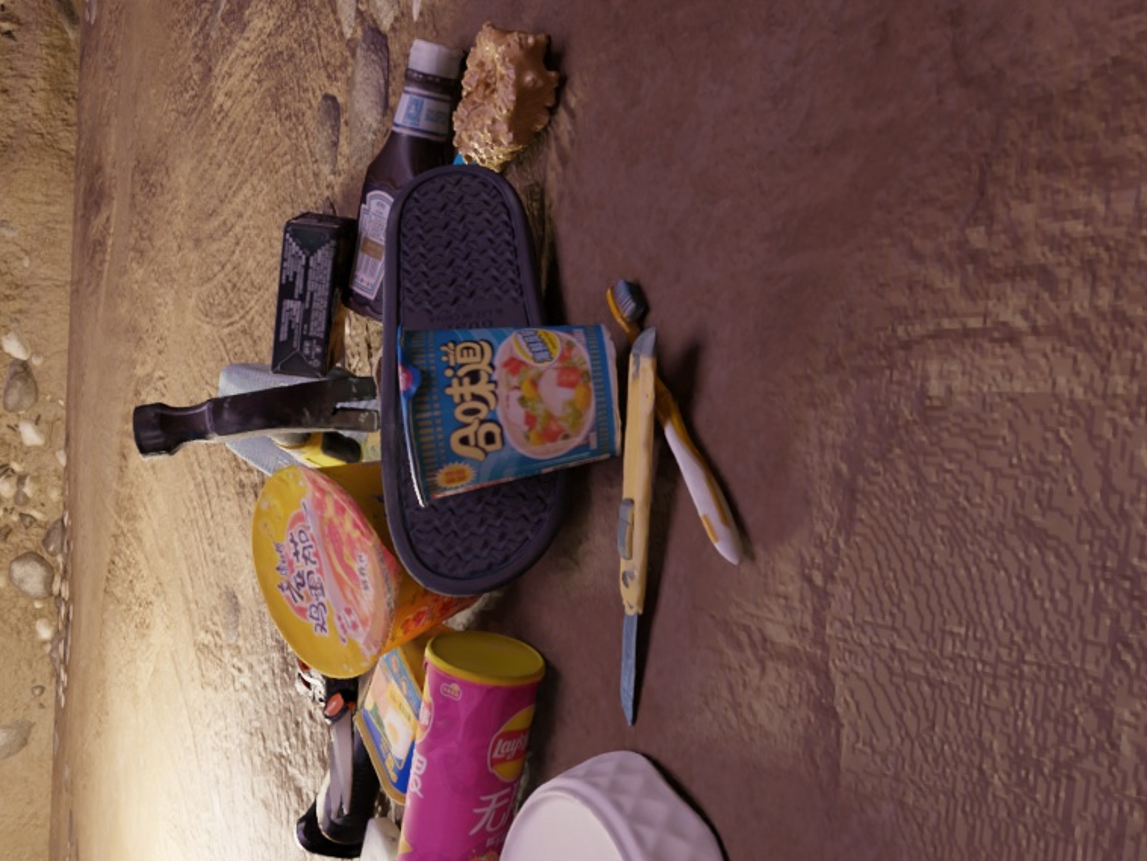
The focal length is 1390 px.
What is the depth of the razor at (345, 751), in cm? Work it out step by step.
Edge pixels: (339, 679), (337, 859)
Actual size across the line of sight ≈ 13.8 cm
Size in pixels = sqrt((339 - 337)^2 + (859 - 679)^2) = 180 px
Depth = focal length * actual size / size in pixels = 1390 * 13.8 / 180 = 106.6 cm
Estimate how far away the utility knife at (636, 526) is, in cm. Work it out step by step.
Edge pixels: (646, 331), (626, 721)
Actual size across the line of sight ≈ 20.0 cm
Size in pixels = sqrt((646 - 626)^2 + (721 - 331)^2) = 391 px
Depth = focal length * actual size / size in pixels = 1390 * 20.0 / 391 = 71.1 cm
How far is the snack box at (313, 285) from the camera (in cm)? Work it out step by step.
Edge pixels: (320, 213), (304, 378)
Actual size across the line of sight ≈ 12.8 cm
Size in pixels = sqrt((320 - 304)^2 + (378 - 213)^2) = 166 px
Depth = focal length * actual size / size in pixels = 1390 * 12.8 / 166 = 107.2 cm
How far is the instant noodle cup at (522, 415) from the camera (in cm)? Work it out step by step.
Edge pixels: (401, 415), (620, 415)
Actual size across the line of sight ≈ 11.6 cm
Size in pixels = 620 - 401 = 219 px
Depth = focal length * actual size / size in pixels = 1390 * 11.6 / 219 = 73.6 cm
